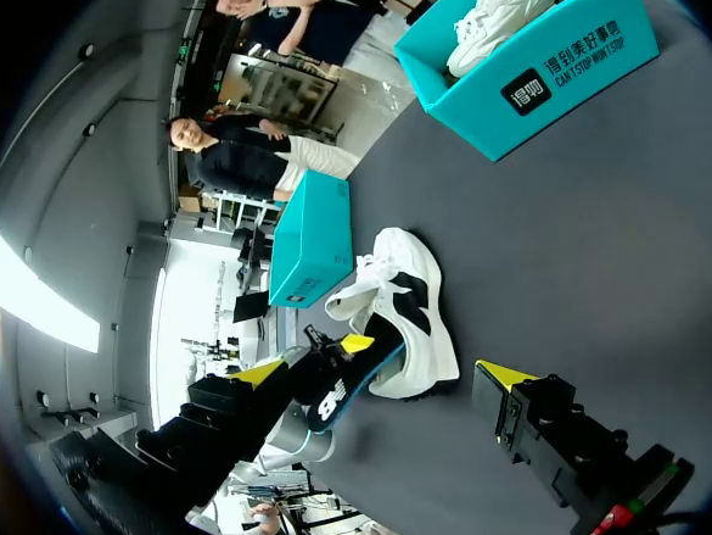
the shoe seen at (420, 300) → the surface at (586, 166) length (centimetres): 29.2
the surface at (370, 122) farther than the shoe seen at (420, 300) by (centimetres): 223.1
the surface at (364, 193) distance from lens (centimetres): 65.5
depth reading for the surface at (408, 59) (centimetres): 34.6
